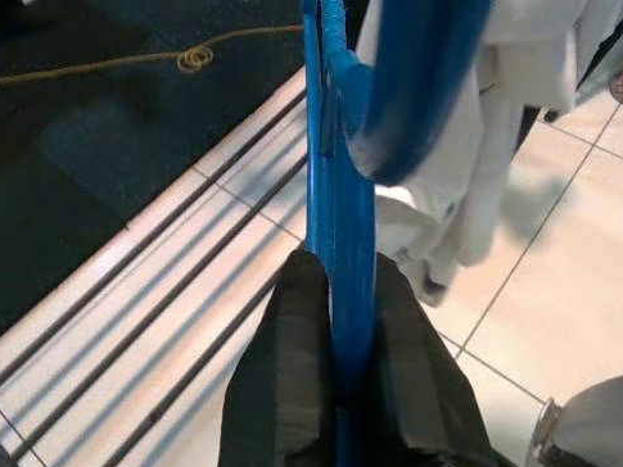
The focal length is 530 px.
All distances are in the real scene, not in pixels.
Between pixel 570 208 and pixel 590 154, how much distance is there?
14.4cm

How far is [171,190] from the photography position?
40.81 inches

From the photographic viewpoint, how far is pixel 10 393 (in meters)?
0.824

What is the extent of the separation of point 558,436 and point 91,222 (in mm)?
849

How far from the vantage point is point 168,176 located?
1.052 metres

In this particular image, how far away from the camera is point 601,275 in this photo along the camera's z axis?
914mm

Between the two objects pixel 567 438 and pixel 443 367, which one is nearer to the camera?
pixel 443 367

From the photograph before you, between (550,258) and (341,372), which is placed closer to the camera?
(341,372)

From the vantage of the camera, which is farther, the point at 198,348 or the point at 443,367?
the point at 198,348

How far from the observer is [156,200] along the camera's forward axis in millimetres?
1023

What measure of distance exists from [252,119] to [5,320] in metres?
0.615

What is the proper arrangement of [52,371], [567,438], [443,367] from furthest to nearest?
[52,371] → [567,438] → [443,367]

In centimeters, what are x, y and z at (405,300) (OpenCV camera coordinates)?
(1.4, 1.0, 7.8)

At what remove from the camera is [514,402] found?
2.667 ft

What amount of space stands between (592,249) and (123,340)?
81.6cm

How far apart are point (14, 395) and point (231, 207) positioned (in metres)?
0.479

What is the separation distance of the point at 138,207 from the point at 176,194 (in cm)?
7.8

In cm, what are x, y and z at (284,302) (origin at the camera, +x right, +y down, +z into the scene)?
(-0.4, 1.0, 7.5)

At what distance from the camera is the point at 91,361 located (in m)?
0.852

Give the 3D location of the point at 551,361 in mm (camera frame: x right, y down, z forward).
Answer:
(371, 197, 843)

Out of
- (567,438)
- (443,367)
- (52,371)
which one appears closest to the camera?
(443,367)

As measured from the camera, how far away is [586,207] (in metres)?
0.982

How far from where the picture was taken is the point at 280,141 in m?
1.103
